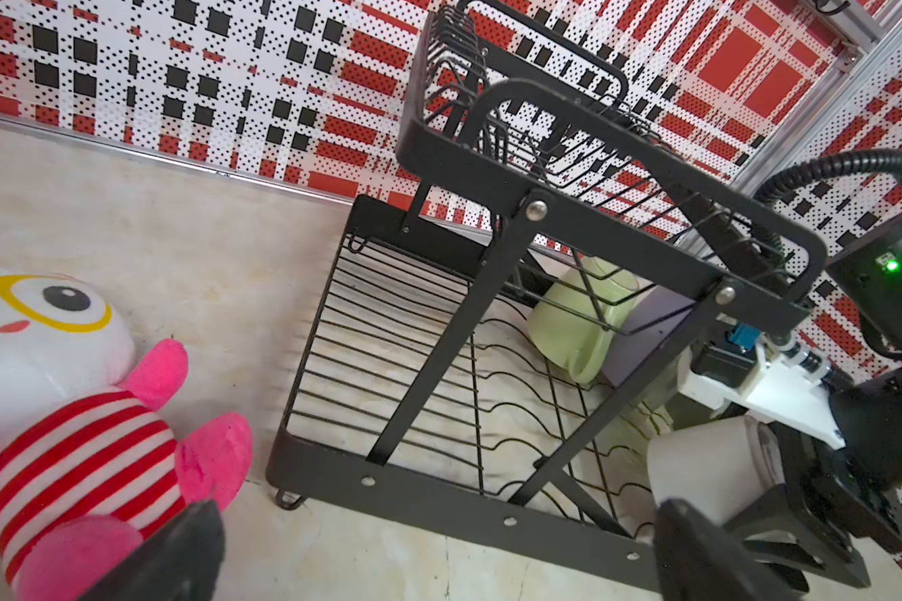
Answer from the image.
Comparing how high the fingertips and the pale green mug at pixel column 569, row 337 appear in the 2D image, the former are lower.
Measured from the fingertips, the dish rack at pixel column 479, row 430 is 31.2 cm away.
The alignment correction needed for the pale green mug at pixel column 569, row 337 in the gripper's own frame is 13.9 cm to the right and 18.3 cm down.
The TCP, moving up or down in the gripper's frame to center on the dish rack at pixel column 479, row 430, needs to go 20.8 cm down.
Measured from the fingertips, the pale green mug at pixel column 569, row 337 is 39.8 cm away.
